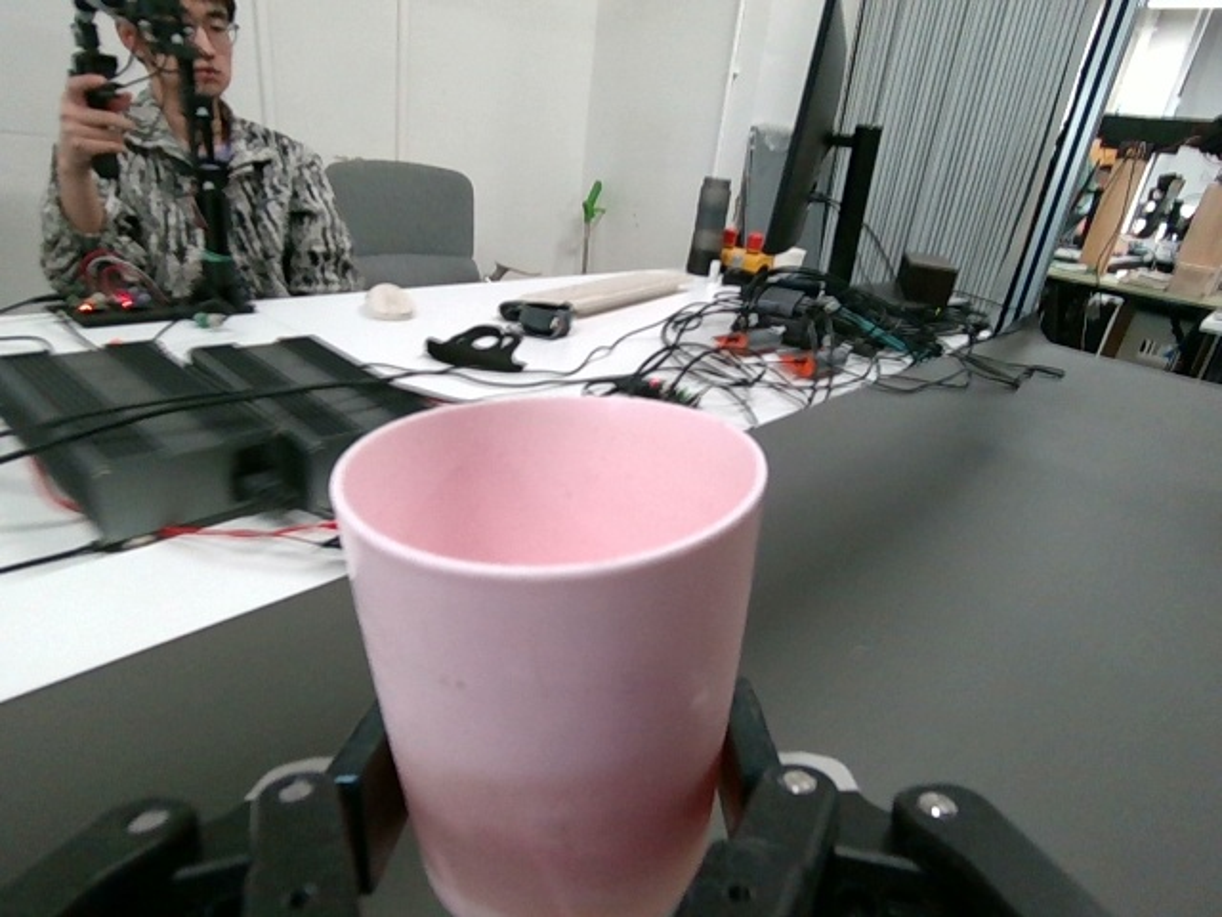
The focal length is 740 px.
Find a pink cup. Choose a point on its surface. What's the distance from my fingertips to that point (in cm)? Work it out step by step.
Where the fingertips would meet: at (570, 746), depth ~ 16.4 cm
Pink cup: at (548, 553), depth ~ 15.2 cm
Ahead = object depth - fingertip depth = 15.2 - 16.4 = -1.2 cm
Right of the fingertips ~ -0.4 cm
Down from the fingertips ~ -4.4 cm
Distance = sqrt(ahead**2 + right**2 + down**2) = sqrt((-1.2)**2 + (-0.4)**2 + (-4.4)**2) = 4.6 cm
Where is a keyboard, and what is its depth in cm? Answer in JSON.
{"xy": [592, 297], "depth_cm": 119.9}
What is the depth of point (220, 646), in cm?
38.5
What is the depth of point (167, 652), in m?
0.376
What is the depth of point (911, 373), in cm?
105.8
